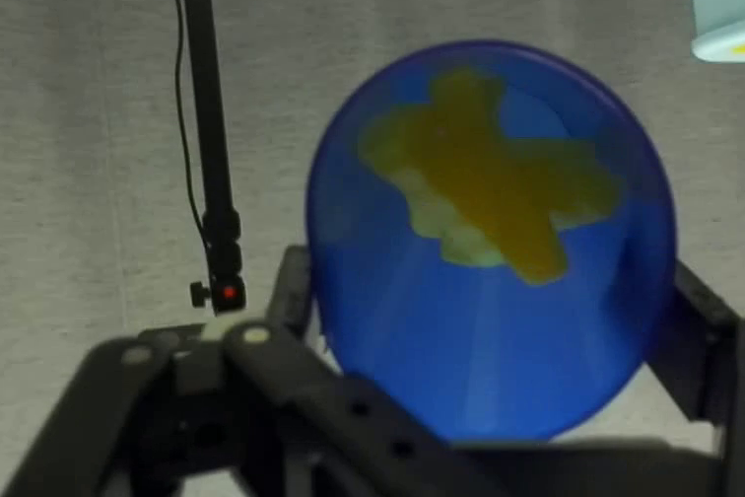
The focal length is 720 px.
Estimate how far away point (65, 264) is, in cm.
98.5
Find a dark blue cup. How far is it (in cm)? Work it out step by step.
Location: (474, 361)
Edges: (311, 244), (675, 236)
Apparent size = √((675 - 311)² + (244 - 236)²) = 364 px
Physical size ≈ 7.3 cm
Depth = focal length · physical size / apparent size = 720 · 7.3 / 364 = 14.4 cm
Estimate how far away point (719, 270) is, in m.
1.23
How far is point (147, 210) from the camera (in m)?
1.00
